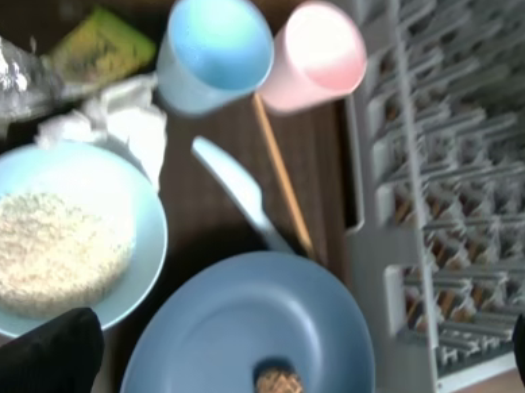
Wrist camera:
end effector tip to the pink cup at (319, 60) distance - 317 millimetres
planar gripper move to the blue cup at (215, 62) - Left: 73 millimetres / up: 4 millimetres
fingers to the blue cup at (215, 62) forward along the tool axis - 265 millimetres
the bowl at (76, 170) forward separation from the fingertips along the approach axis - 185 millimetres
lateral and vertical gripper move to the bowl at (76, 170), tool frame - Left: 153 millimetres / down: 48 millimetres
